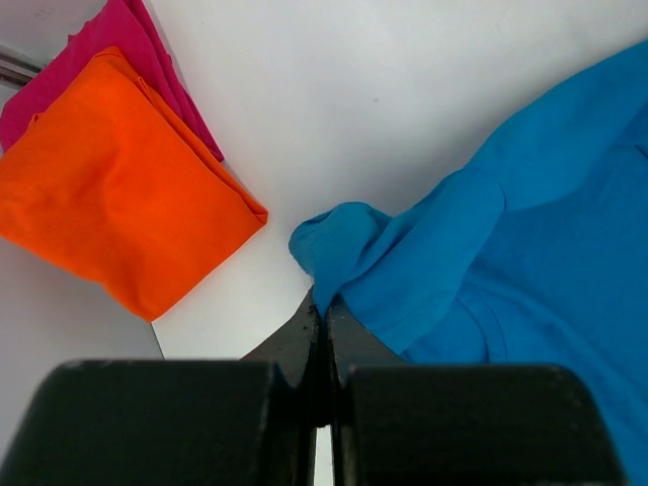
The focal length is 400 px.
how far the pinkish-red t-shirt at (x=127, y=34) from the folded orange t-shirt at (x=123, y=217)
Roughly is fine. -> 17cm.
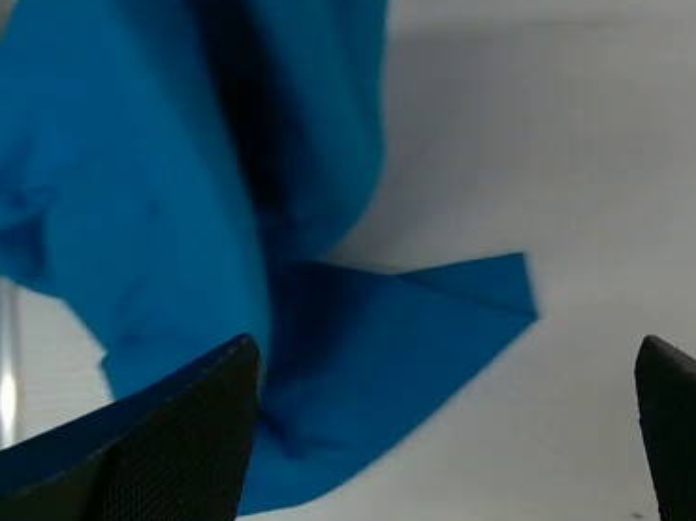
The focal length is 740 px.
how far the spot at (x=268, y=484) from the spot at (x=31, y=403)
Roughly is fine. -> 14cm.
